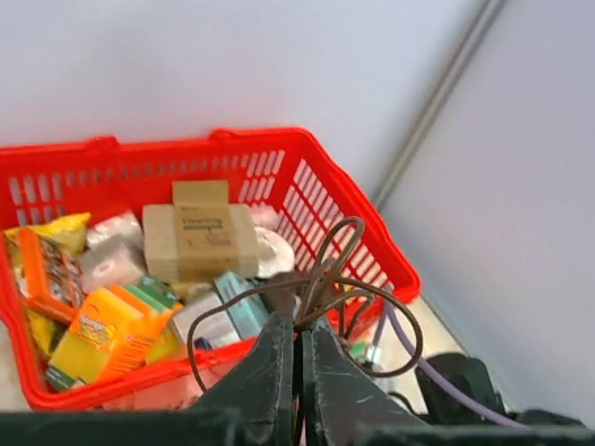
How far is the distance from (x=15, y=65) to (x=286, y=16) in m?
0.315

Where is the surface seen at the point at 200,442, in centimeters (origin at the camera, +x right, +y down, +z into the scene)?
(-0.6, 1.4, 3.2)

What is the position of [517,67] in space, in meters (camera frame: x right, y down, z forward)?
(0.340, -0.239, 0.804)

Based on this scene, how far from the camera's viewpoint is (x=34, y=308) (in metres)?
0.565

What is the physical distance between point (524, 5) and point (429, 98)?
20.9 cm

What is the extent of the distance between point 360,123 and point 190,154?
326 mm

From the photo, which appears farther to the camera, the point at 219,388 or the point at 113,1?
the point at 113,1

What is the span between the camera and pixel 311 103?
790mm

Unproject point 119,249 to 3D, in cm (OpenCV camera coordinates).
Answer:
(-23.2, 3.5, 66.7)

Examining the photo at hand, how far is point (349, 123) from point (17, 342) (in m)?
0.613

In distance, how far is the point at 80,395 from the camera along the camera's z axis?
1.348ft

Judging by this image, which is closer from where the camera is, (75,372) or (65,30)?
(65,30)

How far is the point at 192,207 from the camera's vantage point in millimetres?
718

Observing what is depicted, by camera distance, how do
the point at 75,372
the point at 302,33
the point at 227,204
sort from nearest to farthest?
the point at 75,372
the point at 302,33
the point at 227,204

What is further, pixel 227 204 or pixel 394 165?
pixel 394 165

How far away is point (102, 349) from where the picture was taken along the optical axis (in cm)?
57.7

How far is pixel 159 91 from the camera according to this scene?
2.072 feet

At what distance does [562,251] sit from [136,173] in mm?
644

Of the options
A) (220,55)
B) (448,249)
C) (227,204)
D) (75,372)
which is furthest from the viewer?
(448,249)

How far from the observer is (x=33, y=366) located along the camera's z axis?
1.375 feet

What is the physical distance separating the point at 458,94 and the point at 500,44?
0.106m

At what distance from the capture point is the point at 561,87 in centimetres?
75.5

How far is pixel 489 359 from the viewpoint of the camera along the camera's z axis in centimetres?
94.3
